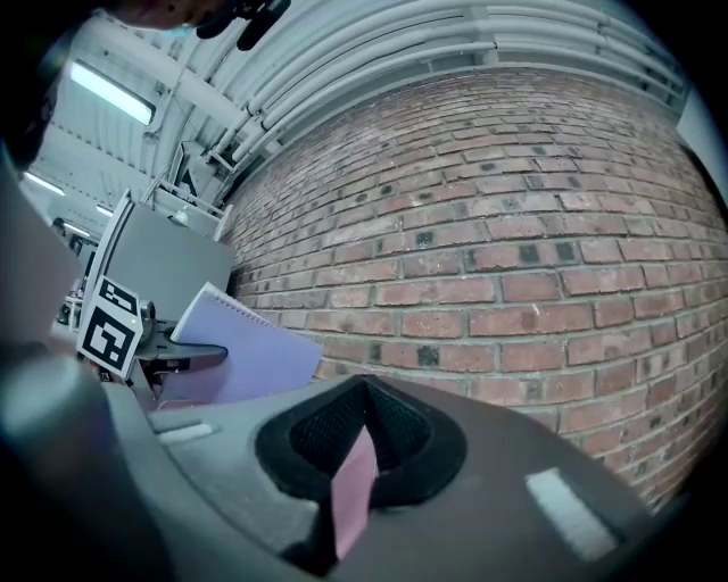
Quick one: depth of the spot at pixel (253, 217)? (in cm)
89.3

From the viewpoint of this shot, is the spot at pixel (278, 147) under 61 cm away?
Nope.

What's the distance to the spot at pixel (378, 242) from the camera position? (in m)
0.399

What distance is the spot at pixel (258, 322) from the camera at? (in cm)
23.6

